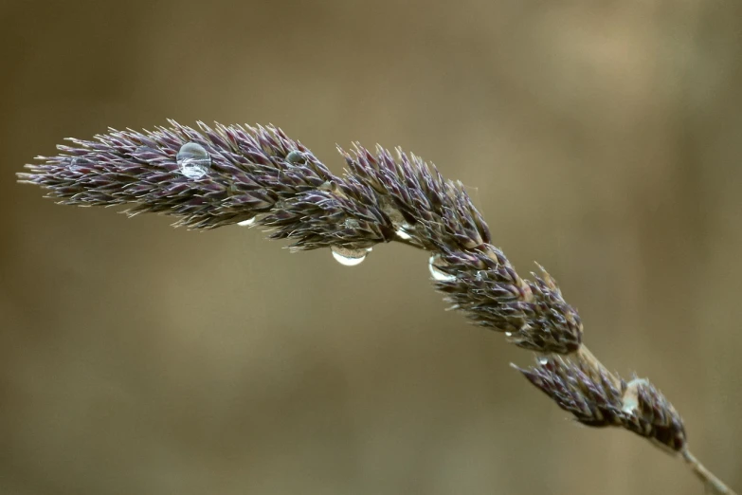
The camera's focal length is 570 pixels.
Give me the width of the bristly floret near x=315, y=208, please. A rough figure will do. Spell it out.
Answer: eight millimetres
